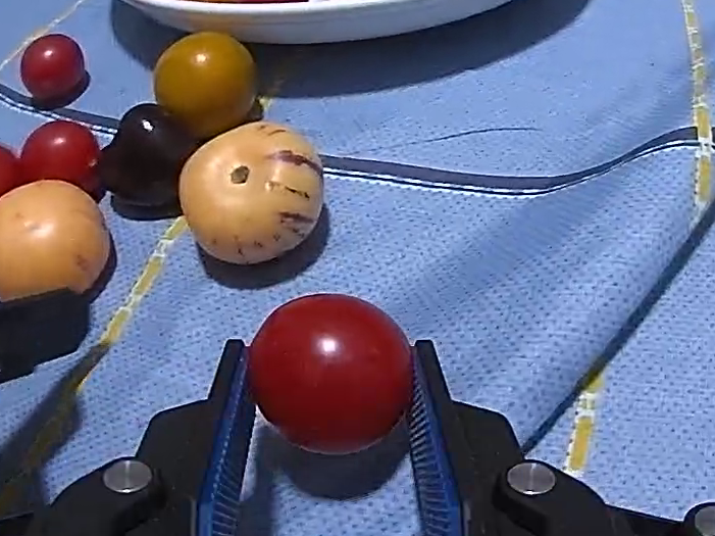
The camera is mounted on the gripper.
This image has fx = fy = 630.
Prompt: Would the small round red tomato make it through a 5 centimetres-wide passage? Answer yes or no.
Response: yes

